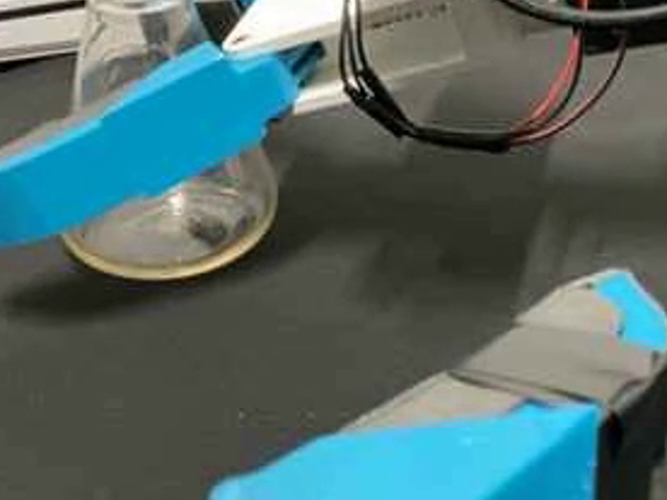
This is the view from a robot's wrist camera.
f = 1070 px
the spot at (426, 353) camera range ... 35.8 cm
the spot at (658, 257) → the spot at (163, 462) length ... 19.5 cm
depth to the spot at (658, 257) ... 39.8 cm
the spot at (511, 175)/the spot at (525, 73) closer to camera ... the spot at (511, 175)
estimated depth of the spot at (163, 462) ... 32.4 cm
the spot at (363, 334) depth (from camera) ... 36.9 cm
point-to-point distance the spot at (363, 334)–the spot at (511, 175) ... 12.7 cm
